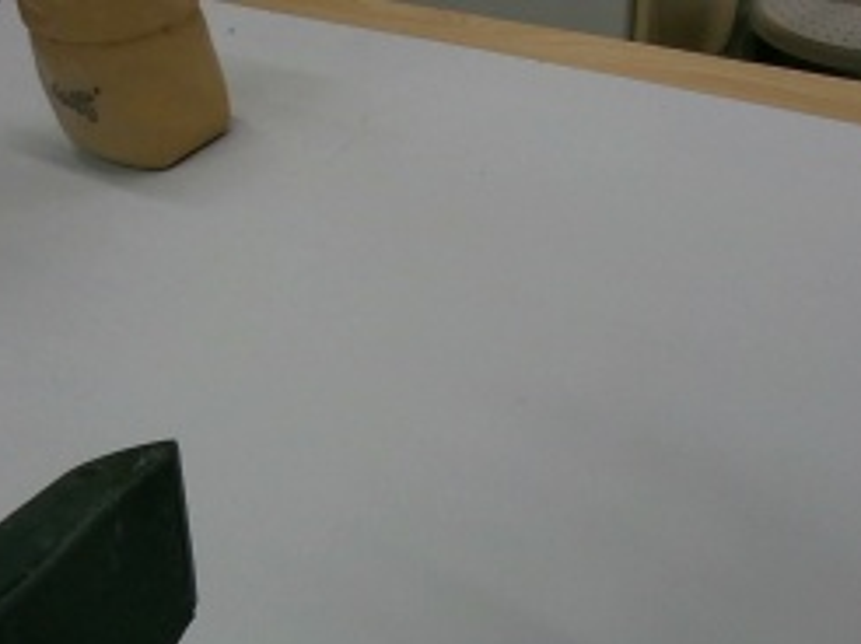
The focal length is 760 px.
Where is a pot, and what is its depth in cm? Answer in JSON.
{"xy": [124, 78], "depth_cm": 32.2}
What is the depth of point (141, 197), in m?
0.337
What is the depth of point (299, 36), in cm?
46.0
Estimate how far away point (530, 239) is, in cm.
29.7
